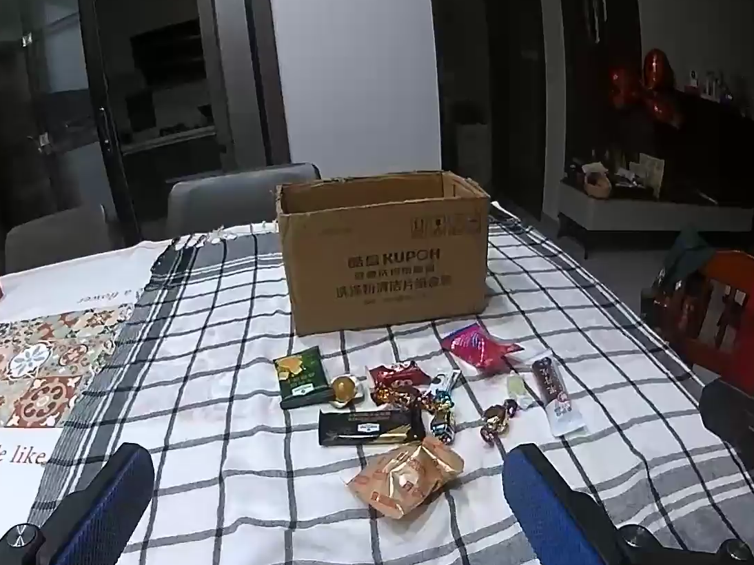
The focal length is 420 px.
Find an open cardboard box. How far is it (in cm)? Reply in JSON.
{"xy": [389, 266], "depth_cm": 46.0}
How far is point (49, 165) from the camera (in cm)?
154.4
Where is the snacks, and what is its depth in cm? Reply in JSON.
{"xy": [400, 417], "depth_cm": 36.6}
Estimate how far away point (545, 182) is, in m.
2.602
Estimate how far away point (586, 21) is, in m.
1.706
